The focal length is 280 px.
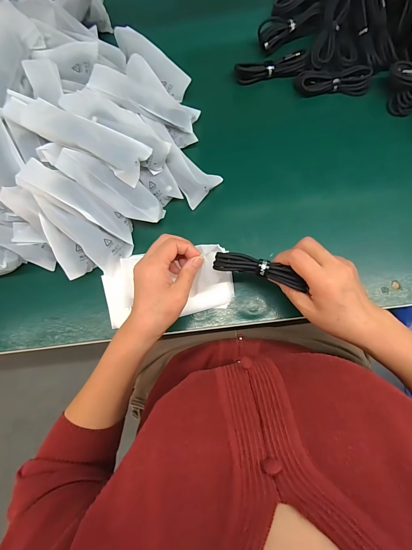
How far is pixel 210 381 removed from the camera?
25.1 centimetres

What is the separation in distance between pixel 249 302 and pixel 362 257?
1.718 feet

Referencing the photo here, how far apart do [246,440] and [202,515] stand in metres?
0.053

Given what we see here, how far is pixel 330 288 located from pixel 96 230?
301 mm

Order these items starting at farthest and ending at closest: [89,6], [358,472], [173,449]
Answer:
[89,6]
[173,449]
[358,472]

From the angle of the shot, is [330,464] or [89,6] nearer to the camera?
[330,464]

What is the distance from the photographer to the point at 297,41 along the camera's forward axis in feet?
1.441

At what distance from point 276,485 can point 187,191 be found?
0.354 metres

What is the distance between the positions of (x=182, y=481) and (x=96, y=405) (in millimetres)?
159

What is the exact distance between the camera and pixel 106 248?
15.15 inches

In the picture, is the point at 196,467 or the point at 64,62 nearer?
the point at 196,467

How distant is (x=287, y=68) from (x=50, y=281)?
1.601 feet

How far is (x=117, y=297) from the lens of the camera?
0.393 m

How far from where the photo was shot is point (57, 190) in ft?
1.164

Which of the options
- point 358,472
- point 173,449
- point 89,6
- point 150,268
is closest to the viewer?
point 358,472

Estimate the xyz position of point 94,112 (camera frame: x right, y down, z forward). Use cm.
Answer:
(-15.2, -22.1, 38.0)

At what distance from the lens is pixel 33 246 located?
0.402 meters

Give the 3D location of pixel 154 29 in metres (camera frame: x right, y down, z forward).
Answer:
(-0.087, -0.408, 0.465)

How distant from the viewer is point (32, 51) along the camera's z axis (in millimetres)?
399

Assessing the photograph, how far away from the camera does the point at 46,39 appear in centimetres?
42.1

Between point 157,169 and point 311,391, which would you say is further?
point 157,169

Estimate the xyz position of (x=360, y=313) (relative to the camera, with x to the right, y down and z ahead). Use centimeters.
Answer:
(16.2, 4.0, 29.2)

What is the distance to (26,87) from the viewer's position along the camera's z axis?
0.397 m
